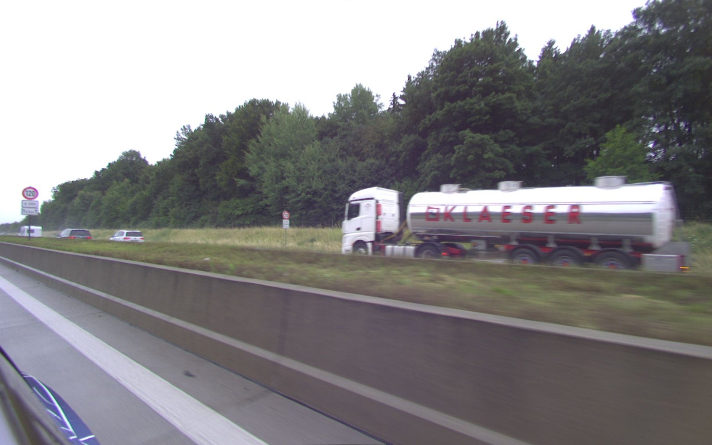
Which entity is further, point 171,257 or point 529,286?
point 171,257

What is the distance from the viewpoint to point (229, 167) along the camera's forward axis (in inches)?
2923

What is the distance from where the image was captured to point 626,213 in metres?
11.6

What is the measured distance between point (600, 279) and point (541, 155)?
42142 mm

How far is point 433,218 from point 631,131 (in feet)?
98.9

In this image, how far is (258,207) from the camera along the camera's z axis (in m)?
66.9

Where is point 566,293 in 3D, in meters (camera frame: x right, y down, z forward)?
(1.85, 0.60, 3.18)

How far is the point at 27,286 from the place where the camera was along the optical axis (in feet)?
32.1

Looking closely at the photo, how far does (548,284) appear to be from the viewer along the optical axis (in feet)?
11.8

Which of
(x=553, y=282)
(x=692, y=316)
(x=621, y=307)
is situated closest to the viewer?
(x=692, y=316)

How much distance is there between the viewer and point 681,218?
10815 millimetres

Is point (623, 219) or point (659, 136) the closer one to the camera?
point (623, 219)

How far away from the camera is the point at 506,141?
143 feet

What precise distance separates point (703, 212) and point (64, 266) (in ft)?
55.7

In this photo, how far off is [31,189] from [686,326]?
92.4 ft

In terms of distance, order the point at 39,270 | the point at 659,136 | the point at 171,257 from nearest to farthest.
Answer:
the point at 171,257
the point at 39,270
the point at 659,136

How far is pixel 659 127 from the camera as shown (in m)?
35.7

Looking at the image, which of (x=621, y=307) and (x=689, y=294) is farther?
(x=689, y=294)

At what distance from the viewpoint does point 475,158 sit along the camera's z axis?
38.3 metres

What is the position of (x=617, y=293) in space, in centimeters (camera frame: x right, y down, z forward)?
(224, 59, 309)

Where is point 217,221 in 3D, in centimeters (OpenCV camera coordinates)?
(-2634, 16, 7307)

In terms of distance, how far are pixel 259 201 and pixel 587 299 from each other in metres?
70.3

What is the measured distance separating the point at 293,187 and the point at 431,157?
2164cm
